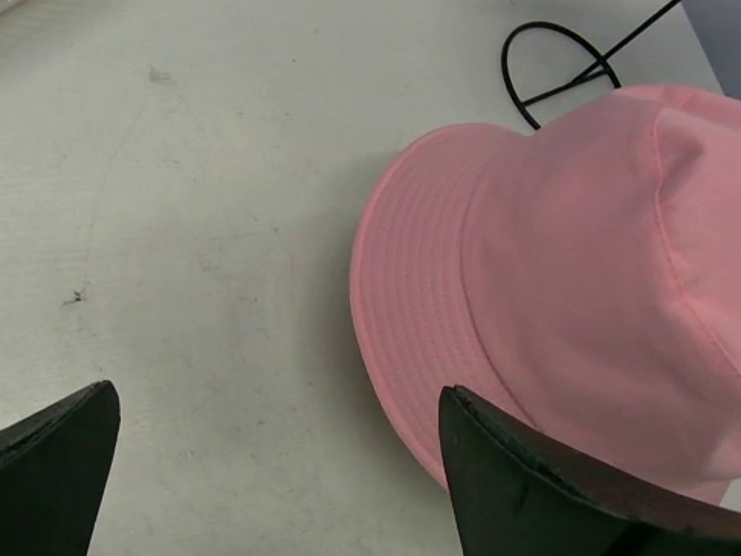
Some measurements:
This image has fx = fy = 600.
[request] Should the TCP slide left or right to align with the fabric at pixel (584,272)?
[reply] For the fabric at pixel (584,272), it's right.
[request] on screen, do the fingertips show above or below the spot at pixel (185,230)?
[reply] The fingertips appear below the spot at pixel (185,230) in the image.
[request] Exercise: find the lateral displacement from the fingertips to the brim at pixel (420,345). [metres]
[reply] 0.062 m to the right to line up with the brim at pixel (420,345).
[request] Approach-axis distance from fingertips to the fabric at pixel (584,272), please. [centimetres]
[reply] About 8.2 cm along the axis.
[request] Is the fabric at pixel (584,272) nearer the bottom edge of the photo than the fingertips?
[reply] No.
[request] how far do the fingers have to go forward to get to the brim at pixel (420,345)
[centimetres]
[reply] 9.7 cm along the approach axis.
